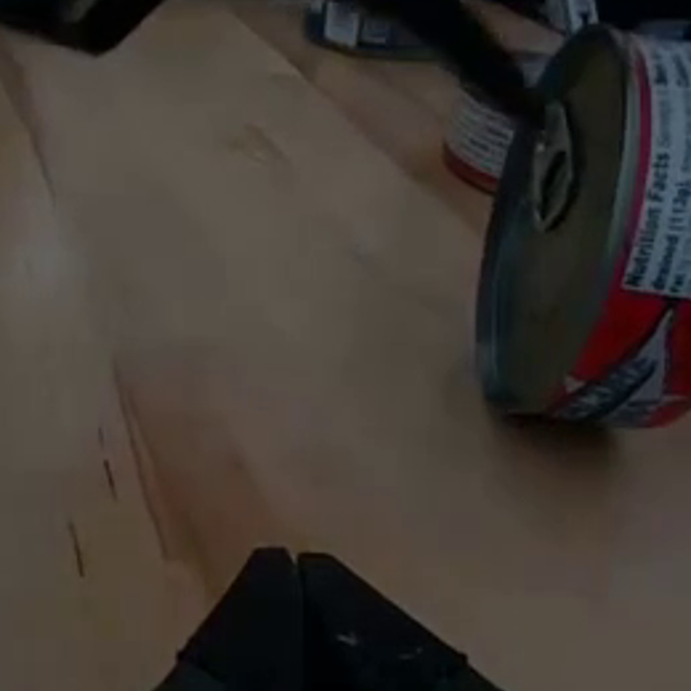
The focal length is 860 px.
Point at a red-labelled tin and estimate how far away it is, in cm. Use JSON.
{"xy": [639, 227], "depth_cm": 15.8}
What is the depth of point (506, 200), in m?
0.209
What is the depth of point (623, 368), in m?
0.172
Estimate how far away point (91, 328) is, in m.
0.226
